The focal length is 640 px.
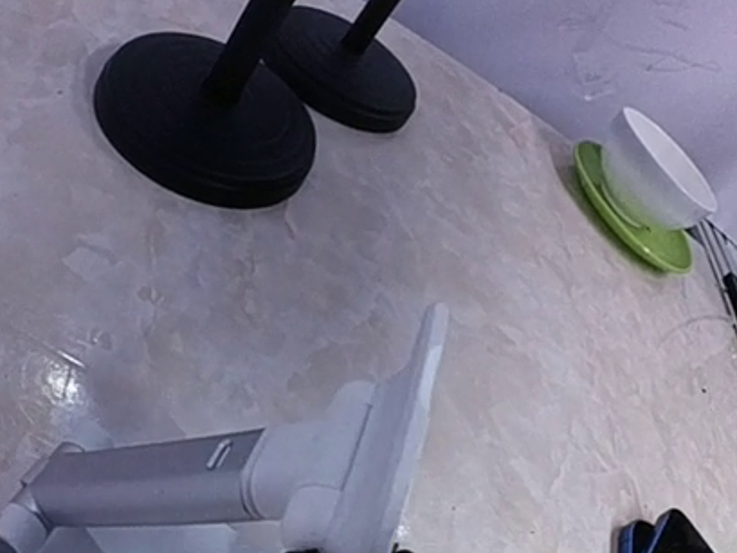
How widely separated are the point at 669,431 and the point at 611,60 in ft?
1.32

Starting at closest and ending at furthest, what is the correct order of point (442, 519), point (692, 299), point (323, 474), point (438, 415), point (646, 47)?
point (323, 474) < point (442, 519) < point (438, 415) < point (692, 299) < point (646, 47)

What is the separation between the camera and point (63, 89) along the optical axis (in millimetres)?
256

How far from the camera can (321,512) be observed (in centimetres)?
9.4

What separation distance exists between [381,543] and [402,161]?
312 mm

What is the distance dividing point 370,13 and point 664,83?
39.5 cm

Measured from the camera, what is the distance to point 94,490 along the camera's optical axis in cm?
12.7

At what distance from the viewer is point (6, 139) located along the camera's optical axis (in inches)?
8.70

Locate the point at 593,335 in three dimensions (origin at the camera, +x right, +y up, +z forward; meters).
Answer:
(0.139, -0.037, 0.376)

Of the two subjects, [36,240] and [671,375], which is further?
[671,375]

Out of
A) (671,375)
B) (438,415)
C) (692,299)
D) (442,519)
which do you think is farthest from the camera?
(692,299)

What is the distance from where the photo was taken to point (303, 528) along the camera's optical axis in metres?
0.09

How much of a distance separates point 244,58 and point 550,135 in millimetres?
366

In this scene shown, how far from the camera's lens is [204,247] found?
24.7 cm

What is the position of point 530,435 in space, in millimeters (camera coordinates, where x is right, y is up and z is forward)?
(77, -75, 288)

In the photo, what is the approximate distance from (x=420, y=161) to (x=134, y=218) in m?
0.20

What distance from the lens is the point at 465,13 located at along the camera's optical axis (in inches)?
23.18

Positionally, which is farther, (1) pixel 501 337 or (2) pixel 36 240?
(1) pixel 501 337

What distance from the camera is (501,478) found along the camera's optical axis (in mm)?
260

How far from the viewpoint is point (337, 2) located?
0.48m

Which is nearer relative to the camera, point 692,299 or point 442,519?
point 442,519

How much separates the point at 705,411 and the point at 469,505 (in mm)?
259

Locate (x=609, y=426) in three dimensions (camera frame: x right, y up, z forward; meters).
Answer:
(0.134, -0.083, 0.329)
